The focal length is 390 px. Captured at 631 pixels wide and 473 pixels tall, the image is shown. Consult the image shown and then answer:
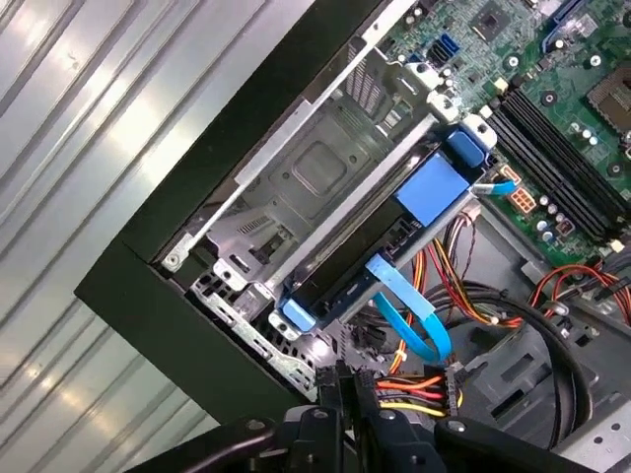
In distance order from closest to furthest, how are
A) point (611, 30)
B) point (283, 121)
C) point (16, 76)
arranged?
point (283, 121)
point (611, 30)
point (16, 76)

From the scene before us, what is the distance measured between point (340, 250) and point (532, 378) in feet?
0.850

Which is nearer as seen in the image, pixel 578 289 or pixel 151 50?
pixel 578 289

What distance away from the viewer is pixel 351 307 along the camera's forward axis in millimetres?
194

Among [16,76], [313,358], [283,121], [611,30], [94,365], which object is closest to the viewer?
[283,121]

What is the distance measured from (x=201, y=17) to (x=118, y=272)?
0.804 feet

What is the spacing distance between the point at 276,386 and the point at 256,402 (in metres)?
0.012

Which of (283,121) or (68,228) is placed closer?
(283,121)

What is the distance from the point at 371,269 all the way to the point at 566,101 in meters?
0.239

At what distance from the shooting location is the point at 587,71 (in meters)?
0.289

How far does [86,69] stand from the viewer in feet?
1.078

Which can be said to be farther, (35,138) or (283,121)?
(35,138)

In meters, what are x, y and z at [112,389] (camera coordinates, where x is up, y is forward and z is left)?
(-0.145, 0.378, 0.198)

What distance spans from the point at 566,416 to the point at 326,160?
0.239 m

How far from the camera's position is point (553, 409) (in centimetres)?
29.7

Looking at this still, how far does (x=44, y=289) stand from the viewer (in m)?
0.365

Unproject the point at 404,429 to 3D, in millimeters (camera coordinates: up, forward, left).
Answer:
(-49, 101, -23)

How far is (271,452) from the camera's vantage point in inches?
3.90

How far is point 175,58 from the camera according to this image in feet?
1.059

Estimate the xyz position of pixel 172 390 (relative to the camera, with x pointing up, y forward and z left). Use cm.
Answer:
(-14.3, 37.2, 13.8)

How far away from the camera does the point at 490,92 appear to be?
293mm

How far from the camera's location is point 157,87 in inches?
12.90

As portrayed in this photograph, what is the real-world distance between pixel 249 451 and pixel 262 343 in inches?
3.24
